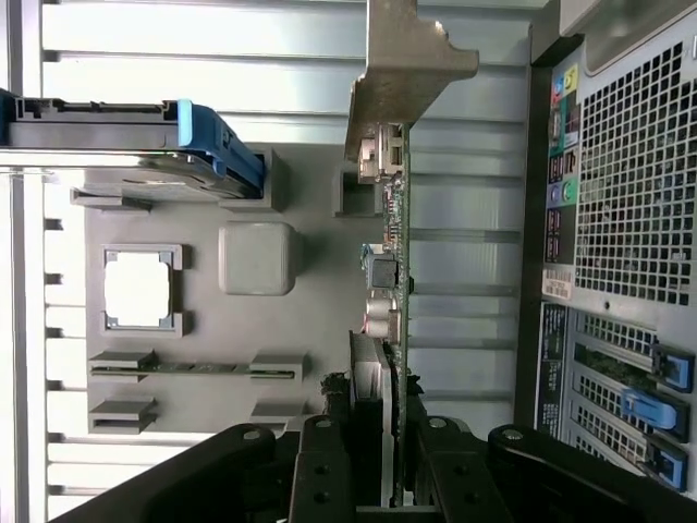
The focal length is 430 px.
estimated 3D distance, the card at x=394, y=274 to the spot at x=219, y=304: 20.4 centimetres
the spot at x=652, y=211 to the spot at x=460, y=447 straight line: 16.1 centimetres
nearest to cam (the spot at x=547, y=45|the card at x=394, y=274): the card at x=394, y=274
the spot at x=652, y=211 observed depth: 19.2 centimetres
